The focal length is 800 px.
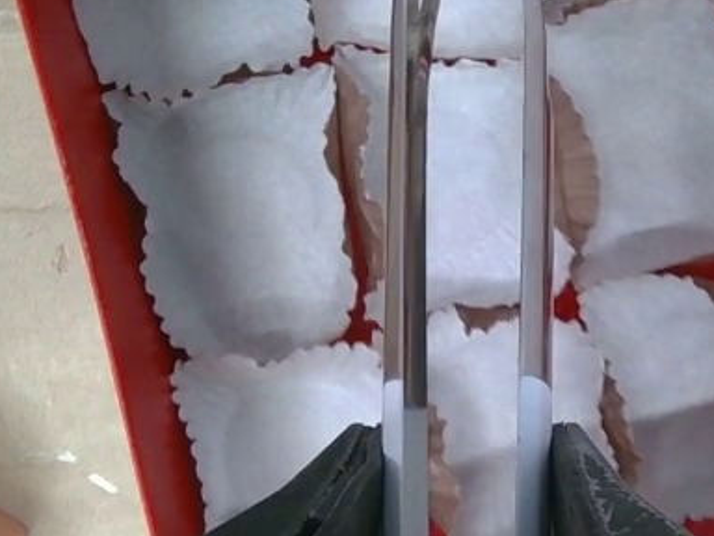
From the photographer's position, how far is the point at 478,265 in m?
0.247

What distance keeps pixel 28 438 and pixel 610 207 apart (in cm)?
20.1

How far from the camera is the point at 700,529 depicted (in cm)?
23.3

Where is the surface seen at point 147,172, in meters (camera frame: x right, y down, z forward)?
(-0.058, -0.027, 0.247)

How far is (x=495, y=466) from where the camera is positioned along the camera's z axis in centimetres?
25.0

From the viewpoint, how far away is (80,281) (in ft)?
0.902

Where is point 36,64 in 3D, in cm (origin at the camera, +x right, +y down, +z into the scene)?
(-7.5, -4.8, 21.0)

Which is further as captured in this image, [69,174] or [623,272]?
[623,272]

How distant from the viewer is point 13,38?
0.273m

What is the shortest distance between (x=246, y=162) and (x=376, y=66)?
48 millimetres

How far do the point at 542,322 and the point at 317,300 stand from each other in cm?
12.2

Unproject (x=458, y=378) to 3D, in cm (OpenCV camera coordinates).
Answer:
(3.2, 3.4, 24.6)

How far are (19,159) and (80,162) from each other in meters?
0.062

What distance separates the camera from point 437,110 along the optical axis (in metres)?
0.246

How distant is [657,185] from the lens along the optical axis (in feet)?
0.806

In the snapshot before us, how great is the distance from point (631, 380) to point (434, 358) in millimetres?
65

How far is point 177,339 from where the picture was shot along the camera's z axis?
250mm

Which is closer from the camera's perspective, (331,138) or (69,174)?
(69,174)

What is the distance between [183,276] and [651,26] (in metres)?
0.162

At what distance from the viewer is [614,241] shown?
0.246 metres

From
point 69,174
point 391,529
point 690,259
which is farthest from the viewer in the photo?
point 690,259

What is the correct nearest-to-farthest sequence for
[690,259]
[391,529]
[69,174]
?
[391,529], [69,174], [690,259]
